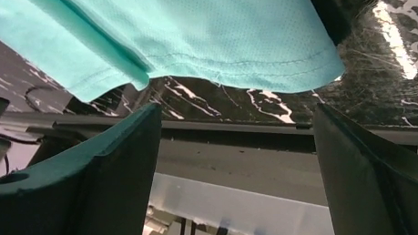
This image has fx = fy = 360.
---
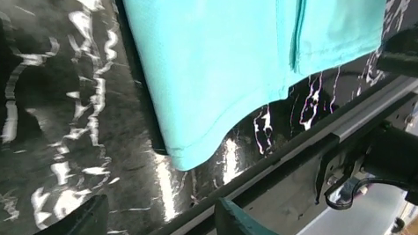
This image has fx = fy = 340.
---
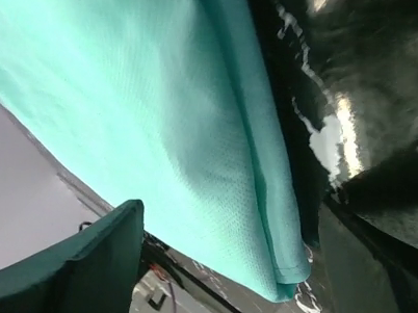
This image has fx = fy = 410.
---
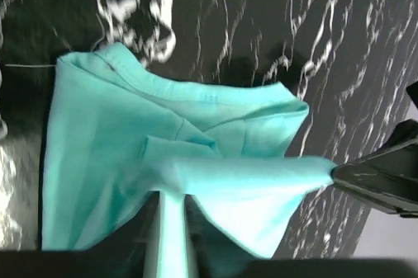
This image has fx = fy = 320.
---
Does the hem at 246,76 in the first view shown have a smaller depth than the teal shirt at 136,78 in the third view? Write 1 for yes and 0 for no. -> 0
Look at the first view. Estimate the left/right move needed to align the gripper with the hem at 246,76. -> right: 4 mm
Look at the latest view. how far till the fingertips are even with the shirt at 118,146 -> 57 mm
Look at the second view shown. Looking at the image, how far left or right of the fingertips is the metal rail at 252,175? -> right: 79 mm
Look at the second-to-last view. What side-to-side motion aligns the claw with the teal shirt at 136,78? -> left: 31 mm
